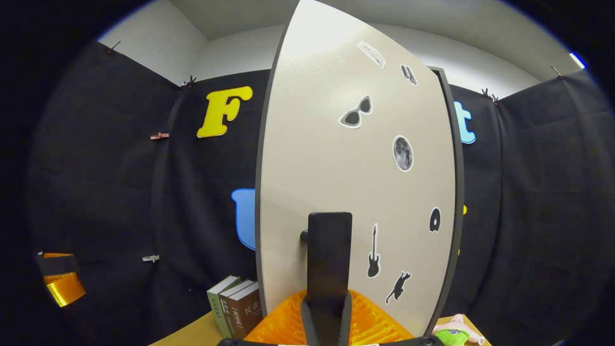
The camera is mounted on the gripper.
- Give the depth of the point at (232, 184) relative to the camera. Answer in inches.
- About 30.8 inches
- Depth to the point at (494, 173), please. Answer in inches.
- About 25.1 inches
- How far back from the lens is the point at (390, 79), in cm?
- About 21.8 centimetres
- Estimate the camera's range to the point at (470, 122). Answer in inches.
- About 27.4 inches
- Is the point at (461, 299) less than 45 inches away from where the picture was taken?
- Yes
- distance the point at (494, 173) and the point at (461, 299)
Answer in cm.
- About 68.9 centimetres
